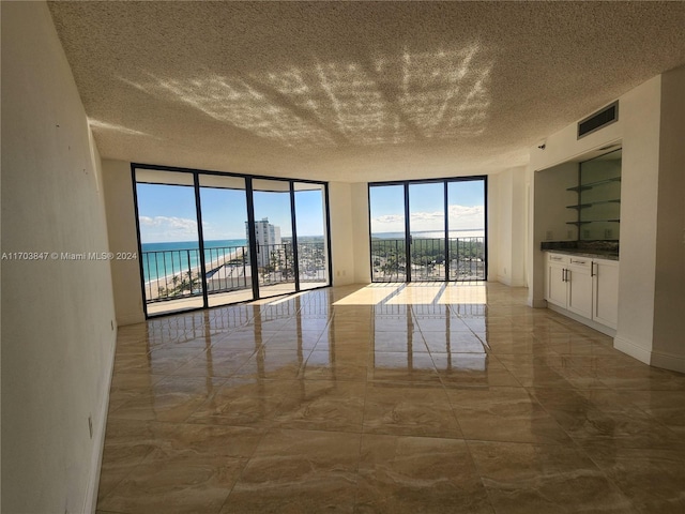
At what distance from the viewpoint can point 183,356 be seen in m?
3.48

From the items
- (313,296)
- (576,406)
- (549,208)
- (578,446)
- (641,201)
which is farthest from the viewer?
(313,296)

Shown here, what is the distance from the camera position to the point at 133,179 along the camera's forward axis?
496 centimetres

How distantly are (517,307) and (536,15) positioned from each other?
4.04 m

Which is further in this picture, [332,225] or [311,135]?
[332,225]

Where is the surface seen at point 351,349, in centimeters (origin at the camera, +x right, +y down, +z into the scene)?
(10, 97, 346)

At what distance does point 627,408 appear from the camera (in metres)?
2.19

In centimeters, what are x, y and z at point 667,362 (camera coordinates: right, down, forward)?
(268, 87, 273)

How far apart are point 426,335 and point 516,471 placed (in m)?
2.15

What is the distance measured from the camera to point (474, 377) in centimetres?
271

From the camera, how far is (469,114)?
3320 millimetres

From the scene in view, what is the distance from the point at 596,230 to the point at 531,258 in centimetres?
85

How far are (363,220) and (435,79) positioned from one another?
5.28 meters

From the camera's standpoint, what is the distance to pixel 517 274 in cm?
666

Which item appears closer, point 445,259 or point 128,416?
point 128,416

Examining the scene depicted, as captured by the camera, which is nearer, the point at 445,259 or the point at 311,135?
the point at 311,135

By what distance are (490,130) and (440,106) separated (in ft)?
3.73

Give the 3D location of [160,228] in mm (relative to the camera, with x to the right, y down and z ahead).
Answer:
(-3351, -521, 6074)

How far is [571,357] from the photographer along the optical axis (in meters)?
3.07

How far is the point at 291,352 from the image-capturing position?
11.3 ft

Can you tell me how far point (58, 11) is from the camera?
1703mm

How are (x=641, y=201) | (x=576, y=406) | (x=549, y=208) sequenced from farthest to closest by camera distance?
(x=549, y=208)
(x=641, y=201)
(x=576, y=406)

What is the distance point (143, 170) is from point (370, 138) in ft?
11.8
